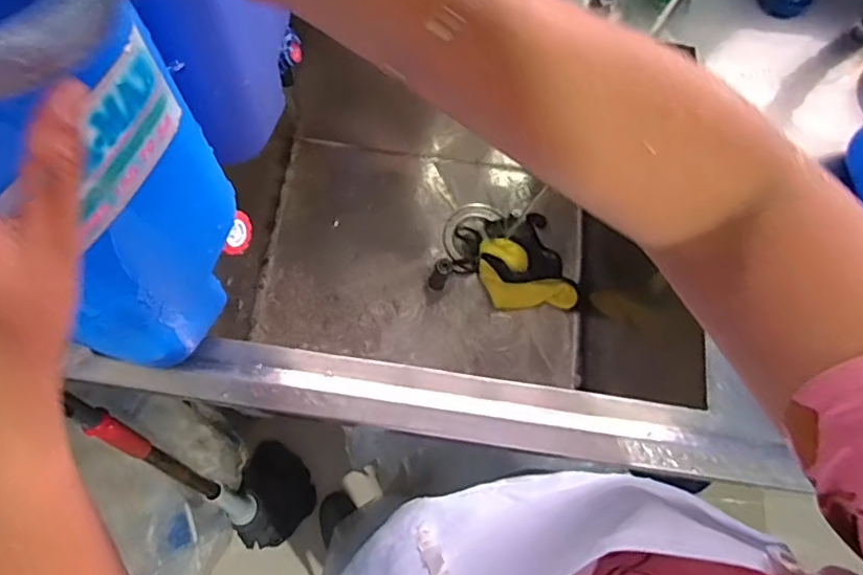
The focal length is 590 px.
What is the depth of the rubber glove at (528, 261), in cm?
97.1
